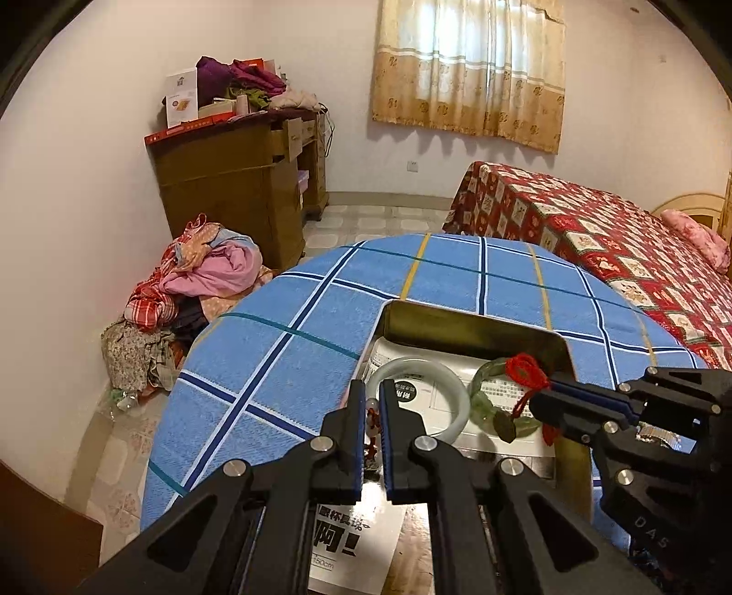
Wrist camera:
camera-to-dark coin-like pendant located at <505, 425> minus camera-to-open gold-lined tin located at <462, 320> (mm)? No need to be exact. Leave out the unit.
-45
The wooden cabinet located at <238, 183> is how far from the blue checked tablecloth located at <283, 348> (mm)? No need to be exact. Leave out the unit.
1005
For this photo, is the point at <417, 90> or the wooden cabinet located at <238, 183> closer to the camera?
wooden cabinet located at <238, 183>
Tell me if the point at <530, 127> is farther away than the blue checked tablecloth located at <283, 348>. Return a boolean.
true
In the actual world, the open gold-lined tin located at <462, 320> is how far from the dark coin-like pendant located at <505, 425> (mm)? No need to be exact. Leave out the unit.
85
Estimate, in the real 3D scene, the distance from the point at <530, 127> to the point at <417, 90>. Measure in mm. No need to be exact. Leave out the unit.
899
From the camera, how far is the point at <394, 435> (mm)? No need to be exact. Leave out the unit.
83
